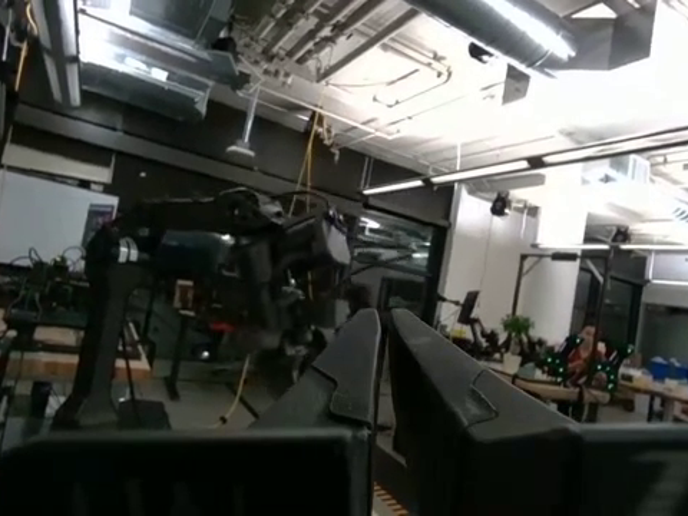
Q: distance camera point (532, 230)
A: 4508 millimeters
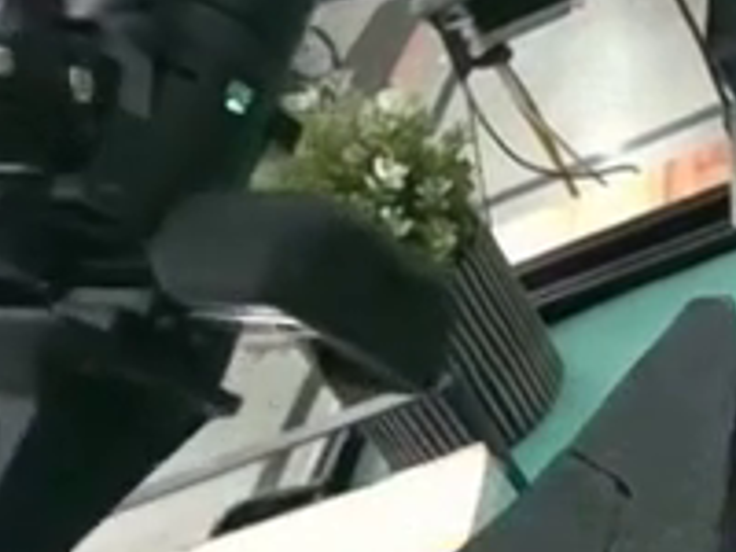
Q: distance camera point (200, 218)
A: 258 millimeters
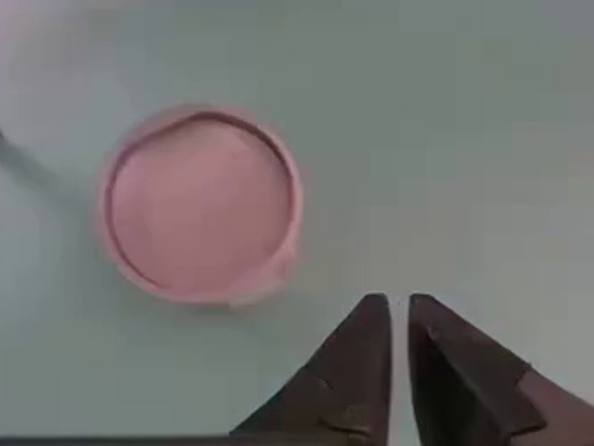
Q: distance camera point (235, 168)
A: 188 millimeters
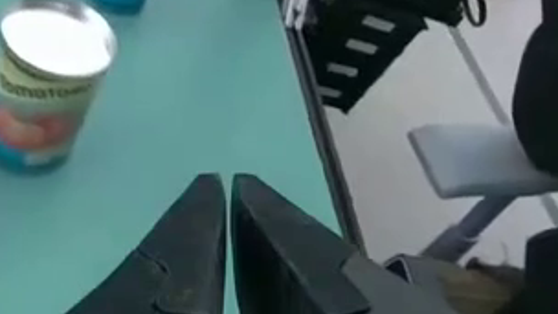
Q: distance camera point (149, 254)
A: 73 millimeters
